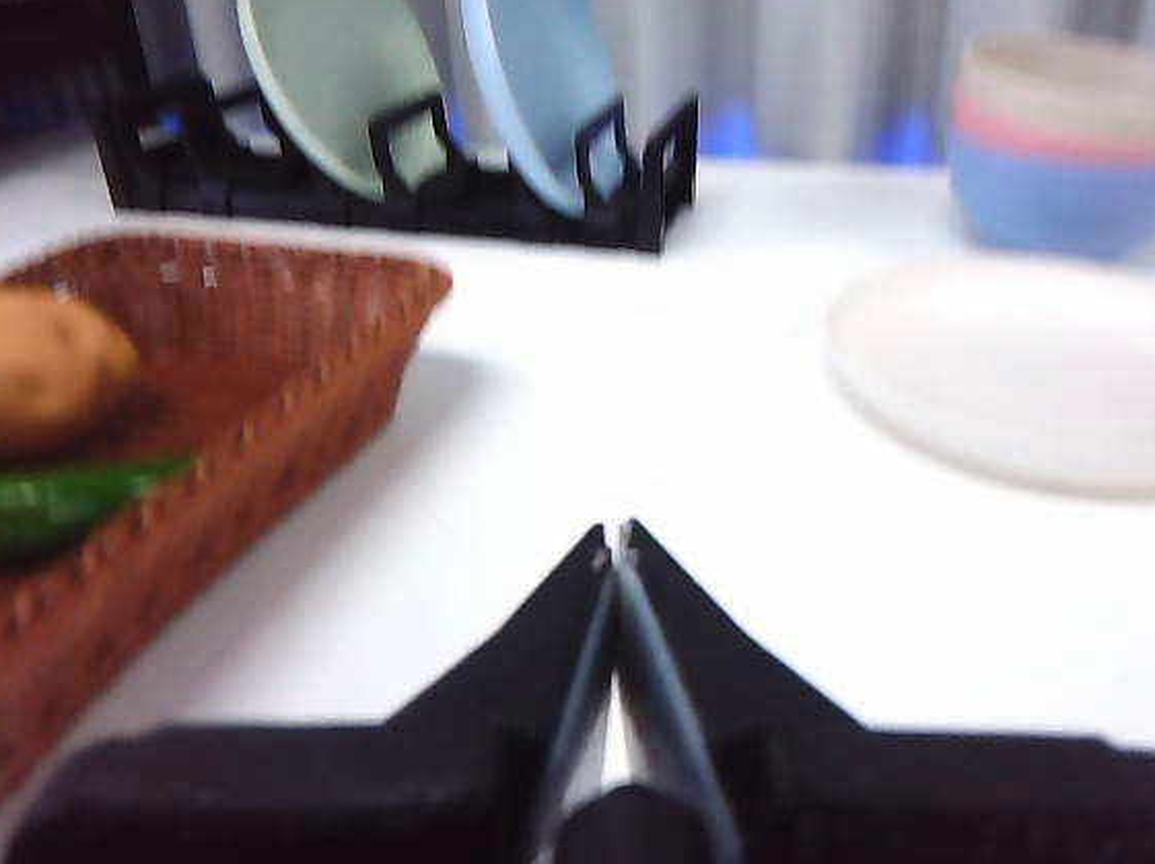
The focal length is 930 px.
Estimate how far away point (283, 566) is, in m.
0.32
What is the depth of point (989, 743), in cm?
5.8
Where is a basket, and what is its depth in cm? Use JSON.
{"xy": [274, 348], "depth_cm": 42.4}
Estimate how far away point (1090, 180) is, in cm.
49.1
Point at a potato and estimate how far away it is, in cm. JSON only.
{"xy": [40, 365], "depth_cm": 32.5}
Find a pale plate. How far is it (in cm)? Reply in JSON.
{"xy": [1057, 375], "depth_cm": 42.6}
